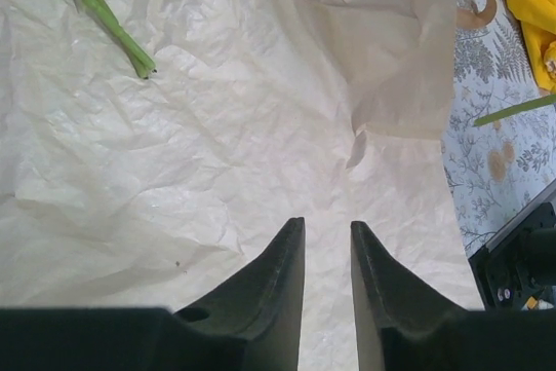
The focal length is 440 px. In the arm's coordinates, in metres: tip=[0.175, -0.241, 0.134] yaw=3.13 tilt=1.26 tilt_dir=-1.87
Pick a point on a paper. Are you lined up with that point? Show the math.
Paper: pixel (103, 184)
Spot straight below the gripper: (180, 254)
Error right in the image ≈ -0.043 m
Error up in the image ≈ 0.030 m
Image right, in the arm's axes = (cos(yaw), sin(yaw)) = (cos(3.13), sin(3.13)) = (-1.000, 0.012)
Image up, in the arm's axes = (-sin(yaw), cos(yaw)) = (-0.012, -1.000)
Move = error right × image right + error up × image up = -0.043 × (-1.000, 0.012) + 0.030 × (-0.012, -1.000) = (0.043, -0.031) m
Goal = tip + move = (0.175, -0.241) + (0.043, -0.031) = (0.218, -0.272) m
Distance to move = √(0.043² + (-0.031)²) = 0.053 m
Lined up (within 0.02 m)? 0.053 ≥ 0.02, so no
